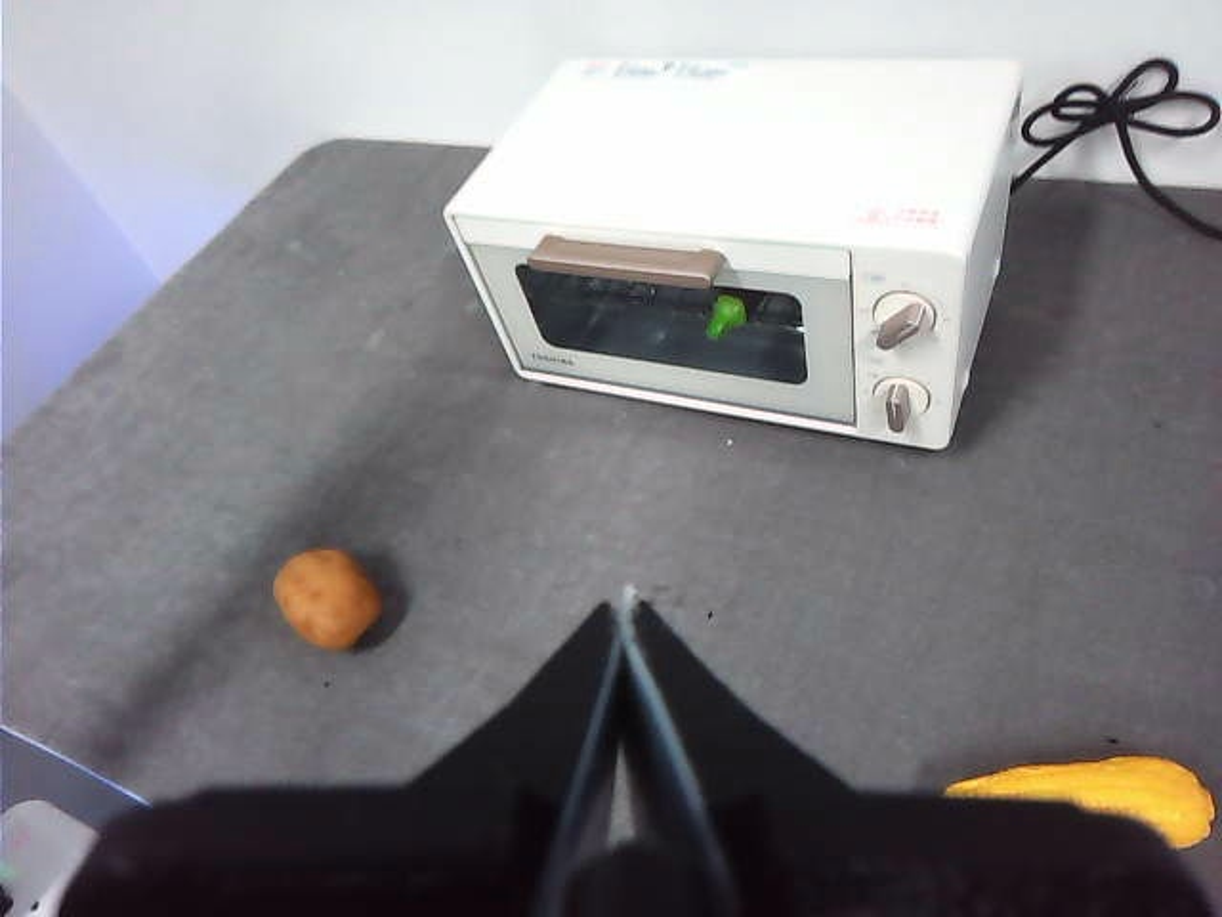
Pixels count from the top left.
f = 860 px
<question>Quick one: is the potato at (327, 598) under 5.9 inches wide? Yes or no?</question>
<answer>yes</answer>
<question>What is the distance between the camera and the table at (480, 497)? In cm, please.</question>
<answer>Around 70.4 centimeters.</answer>
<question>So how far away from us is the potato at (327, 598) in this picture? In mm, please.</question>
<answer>That's 608 millimeters.</answer>
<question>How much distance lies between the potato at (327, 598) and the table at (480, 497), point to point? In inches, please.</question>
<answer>Somewhere around 5.8 inches.</answer>
